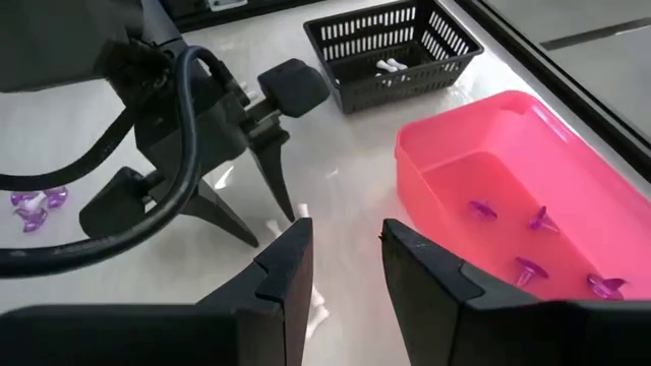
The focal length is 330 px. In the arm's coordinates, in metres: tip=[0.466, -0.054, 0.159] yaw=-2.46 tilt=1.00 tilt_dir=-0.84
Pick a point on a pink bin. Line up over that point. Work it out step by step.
Pink bin: pixel (493, 153)
Spot straight below the gripper: (354, 337)
Gap right in the image ≈ 0.138 m
Gap up in the image ≈ 0.157 m
Image right, in the arm's axes = (cos(yaw), sin(yaw)) = (cos(-2.46), sin(-2.46)) = (-0.777, -0.630)
Image up, in the arm's axes = (-sin(yaw), cos(yaw)) = (0.630, -0.777)
Move = gap right × image right + gap up × image up = 0.138 × (-0.777, -0.630) + 0.157 × (0.630, -0.777) = (-0.008, -0.209) m
Goal = tip + move = (0.466, -0.054) + (-0.008, -0.209) = (0.458, -0.263) m
Distance to move = √((-0.008)² + (-0.209)²) = 0.209 m
Lined up to begin with (within 0.02 m)? 0.209 ≥ 0.02, so no
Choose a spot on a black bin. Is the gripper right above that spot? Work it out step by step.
Black bin: pixel (405, 31)
Spot straight below the gripper: (354, 337)
Gap right in the image ≈ 0.075 m
Gap up in the image ≈ 0.328 m
Image right, in the arm's axes = (cos(yaw), sin(yaw)) = (cos(-2.46), sin(-2.46)) = (-0.777, -0.630)
Image up, in the arm's axes = (-sin(yaw), cos(yaw)) = (0.630, -0.777)
Move = gap right × image right + gap up × image up = 0.075 × (-0.777, -0.630) + 0.328 × (0.630, -0.777) = (0.148, -0.302) m
Goal = tip + move = (0.466, -0.054) + (0.148, -0.302) = (0.614, -0.356) m
Distance to move = √(0.148² + (-0.302)²) = 0.336 m
Lined up (within 0.02 m)? 0.336 ≥ 0.02, so no
